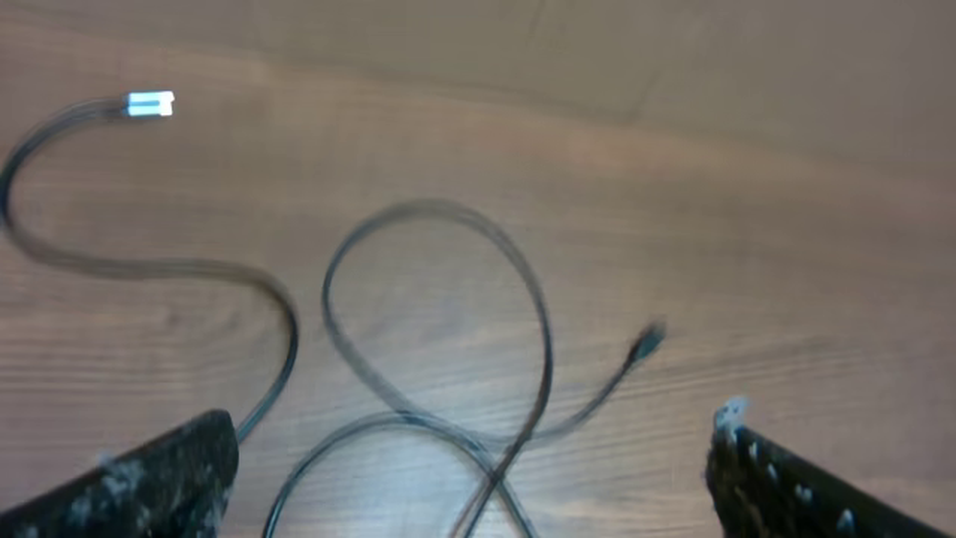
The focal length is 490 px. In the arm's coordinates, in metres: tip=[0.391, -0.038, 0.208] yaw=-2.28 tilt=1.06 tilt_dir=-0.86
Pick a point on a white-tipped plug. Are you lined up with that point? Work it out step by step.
White-tipped plug: pixel (147, 103)
Where the gripper would land if lowered vertically: (372, 536)
Gap right in the picture ~ -0.211 m
Gap up in the picture ~ 0.288 m
Picture right, in the arm's axes = (cos(yaw), sin(yaw)) = (cos(-2.28), sin(-2.28)) = (-0.651, -0.759)
Picture up, in the arm's axes = (-sin(yaw), cos(yaw)) = (0.759, -0.651)
Move = gap right * picture right + gap up * picture up = -0.211 * (-0.651, -0.759) + 0.288 * (0.759, -0.651) = (0.356, -0.027) m
Target = tip + move = (0.391, -0.038) + (0.356, -0.027) = (0.747, -0.065) m
Length of the move = sqrt(0.356**2 + (-0.027)**2) = 0.357 m
Lined up (within 0.02 m)? 0.357 >= 0.02, so no
